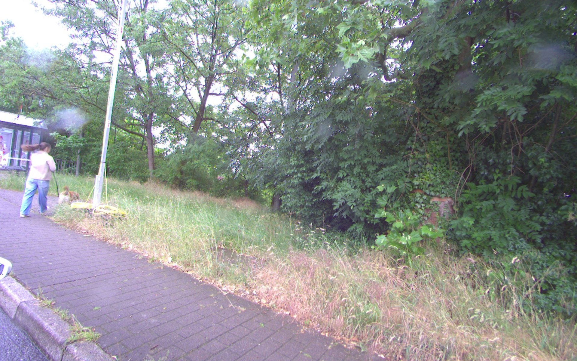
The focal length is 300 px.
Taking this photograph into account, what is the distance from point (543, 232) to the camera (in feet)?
11.1

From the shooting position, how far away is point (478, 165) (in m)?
3.82

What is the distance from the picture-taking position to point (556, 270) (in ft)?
10.6

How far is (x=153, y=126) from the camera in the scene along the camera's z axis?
17.8 m

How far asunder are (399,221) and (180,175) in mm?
13175

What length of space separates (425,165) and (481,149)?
0.75 meters

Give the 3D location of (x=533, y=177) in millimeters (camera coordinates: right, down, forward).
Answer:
(3022, -131, 3683)

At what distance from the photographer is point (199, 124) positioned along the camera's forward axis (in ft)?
53.6

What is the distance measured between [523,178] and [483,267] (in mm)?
1204

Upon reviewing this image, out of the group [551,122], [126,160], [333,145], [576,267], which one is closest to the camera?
[576,267]

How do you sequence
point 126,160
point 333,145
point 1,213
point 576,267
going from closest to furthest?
point 576,267 → point 333,145 → point 1,213 → point 126,160

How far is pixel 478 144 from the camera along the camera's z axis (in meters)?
4.30

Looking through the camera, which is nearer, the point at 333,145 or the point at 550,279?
the point at 550,279

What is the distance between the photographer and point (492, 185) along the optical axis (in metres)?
3.73

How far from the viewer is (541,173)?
3.35 metres

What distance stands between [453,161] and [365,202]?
1311 millimetres

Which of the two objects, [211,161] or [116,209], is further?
[211,161]

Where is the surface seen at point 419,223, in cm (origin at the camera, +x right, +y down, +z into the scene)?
(176, 45, 405)

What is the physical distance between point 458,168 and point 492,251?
1115 millimetres

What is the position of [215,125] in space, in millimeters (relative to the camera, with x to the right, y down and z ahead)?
(-4171, -3392, 16585)

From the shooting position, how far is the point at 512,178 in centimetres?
355

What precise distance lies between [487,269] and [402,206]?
1.27m

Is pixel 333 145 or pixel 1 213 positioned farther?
pixel 1 213
